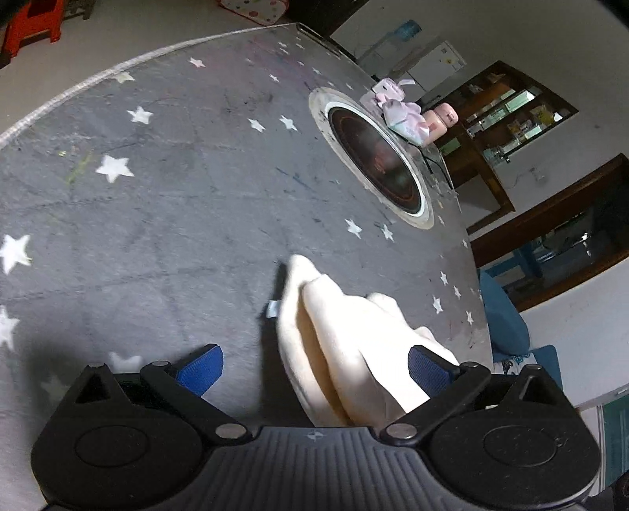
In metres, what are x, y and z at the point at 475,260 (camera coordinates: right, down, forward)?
(1.499, -0.154, 2.471)

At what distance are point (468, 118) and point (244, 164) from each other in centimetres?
473.1

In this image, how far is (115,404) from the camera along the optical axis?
58mm

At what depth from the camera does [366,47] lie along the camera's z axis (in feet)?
11.218

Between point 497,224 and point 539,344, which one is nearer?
point 539,344

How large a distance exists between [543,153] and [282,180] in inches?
119.66

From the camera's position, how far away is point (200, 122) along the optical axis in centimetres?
22.1

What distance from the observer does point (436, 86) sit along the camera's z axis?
3.558m

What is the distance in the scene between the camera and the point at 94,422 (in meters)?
0.048

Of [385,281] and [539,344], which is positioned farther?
[539,344]

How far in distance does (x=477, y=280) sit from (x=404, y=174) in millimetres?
278

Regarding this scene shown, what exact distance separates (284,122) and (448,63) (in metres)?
4.459

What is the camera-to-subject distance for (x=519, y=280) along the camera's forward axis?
9.590 feet

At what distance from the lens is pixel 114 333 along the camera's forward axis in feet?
0.398

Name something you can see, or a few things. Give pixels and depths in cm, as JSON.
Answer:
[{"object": "pink tissue pack", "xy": [401, 114], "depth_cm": 57.6}, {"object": "cream garment", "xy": [346, 346], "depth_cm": 16.4}, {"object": "grey star-patterned table", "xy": [177, 204], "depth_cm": 17.7}, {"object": "round inset burner", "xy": [374, 157], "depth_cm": 45.9}]

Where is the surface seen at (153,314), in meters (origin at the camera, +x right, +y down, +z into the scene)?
(-0.088, 0.021, 0.141)

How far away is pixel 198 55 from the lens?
0.867 feet

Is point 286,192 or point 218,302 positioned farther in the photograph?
point 286,192
